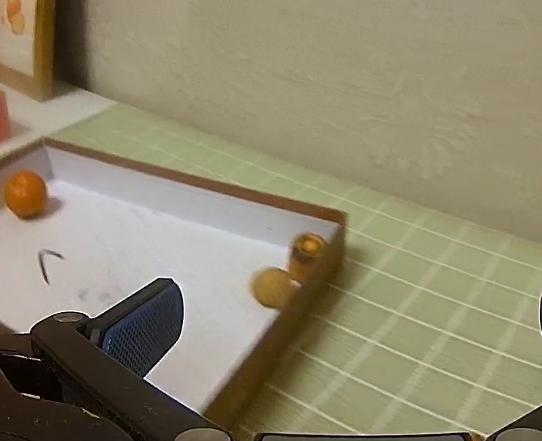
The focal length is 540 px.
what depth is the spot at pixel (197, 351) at Approx. 34.8 cm.
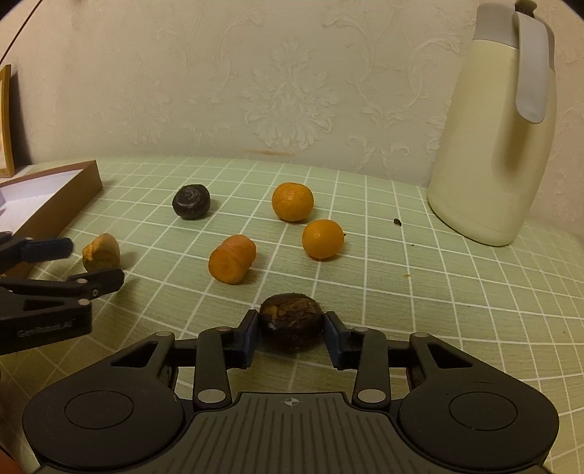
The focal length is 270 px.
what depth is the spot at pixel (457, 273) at Approx. 22.0 cm.
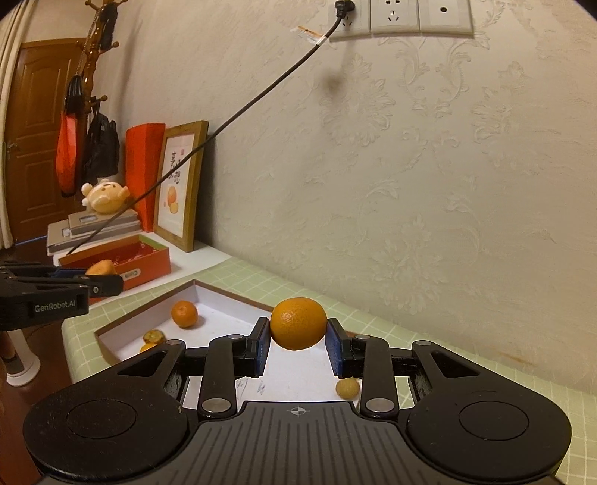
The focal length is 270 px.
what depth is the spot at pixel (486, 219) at Approx. 33.9 cm.
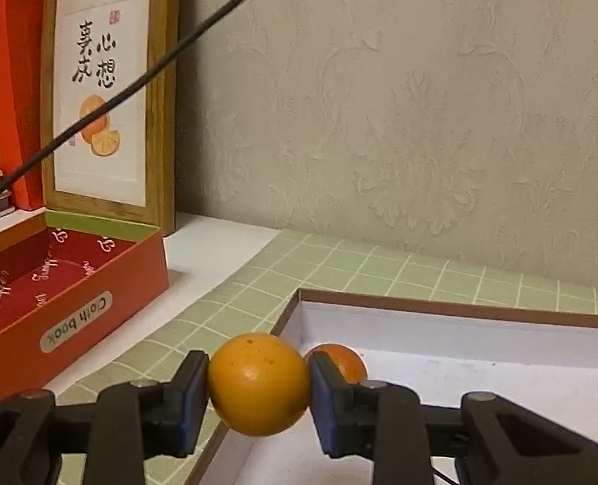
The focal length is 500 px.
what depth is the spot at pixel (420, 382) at Approx. 32.8 cm.
